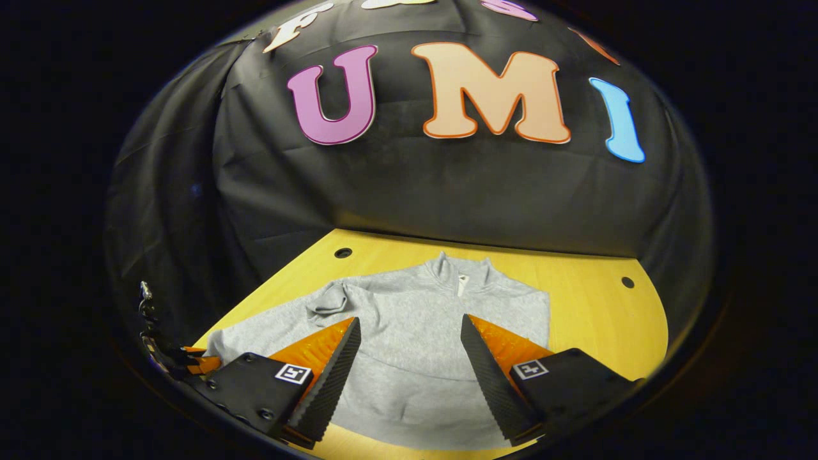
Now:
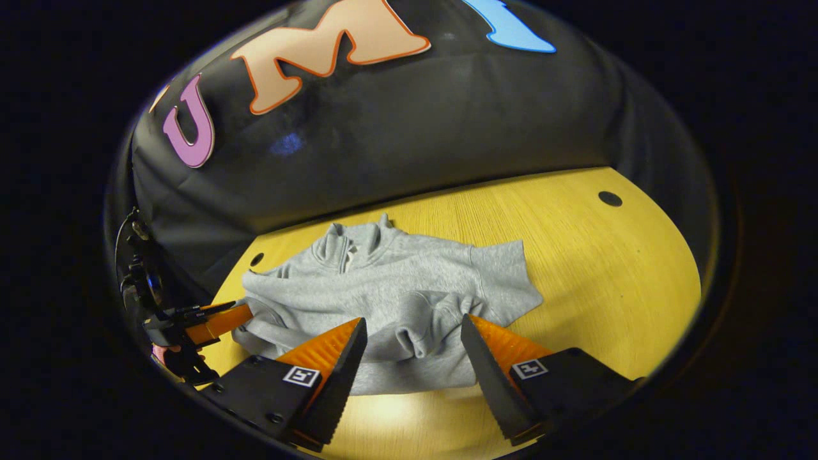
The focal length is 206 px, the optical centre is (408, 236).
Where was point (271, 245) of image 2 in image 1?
[360, 244]
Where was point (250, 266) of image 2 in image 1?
[334, 256]
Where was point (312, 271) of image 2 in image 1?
[427, 286]
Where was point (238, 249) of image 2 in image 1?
[311, 233]
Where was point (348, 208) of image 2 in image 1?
[453, 241]
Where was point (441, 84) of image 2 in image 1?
[564, 178]
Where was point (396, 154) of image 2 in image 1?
[514, 216]
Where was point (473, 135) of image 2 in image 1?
[564, 220]
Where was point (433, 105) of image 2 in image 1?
[552, 192]
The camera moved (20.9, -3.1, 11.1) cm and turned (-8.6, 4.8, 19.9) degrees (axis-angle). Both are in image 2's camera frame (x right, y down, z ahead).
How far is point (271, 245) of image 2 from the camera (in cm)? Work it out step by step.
Match in image 1: (360, 244)
Lens distortion: too large to triangulate
Estimated depth ≈ 50.7 cm
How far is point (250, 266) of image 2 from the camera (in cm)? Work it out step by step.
Match in image 1: (334, 256)
Lens distortion: too large to triangulate
Estimated depth ≈ 46.1 cm
